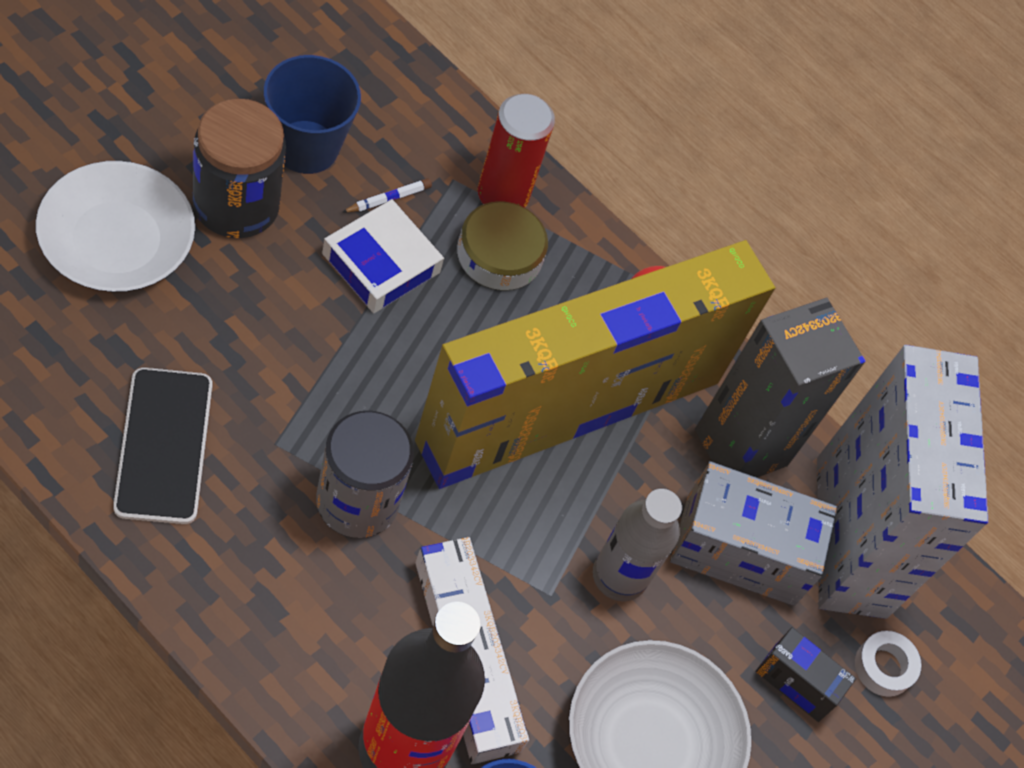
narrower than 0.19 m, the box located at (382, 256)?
Yes.
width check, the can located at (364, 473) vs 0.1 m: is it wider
No.
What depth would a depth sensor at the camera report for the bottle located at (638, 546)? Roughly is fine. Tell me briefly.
The bottle located at (638, 546) is at a depth of 1.4 m.
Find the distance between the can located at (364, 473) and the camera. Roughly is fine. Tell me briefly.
Looking through the camera, the can located at (364, 473) is about 1.4 m away.
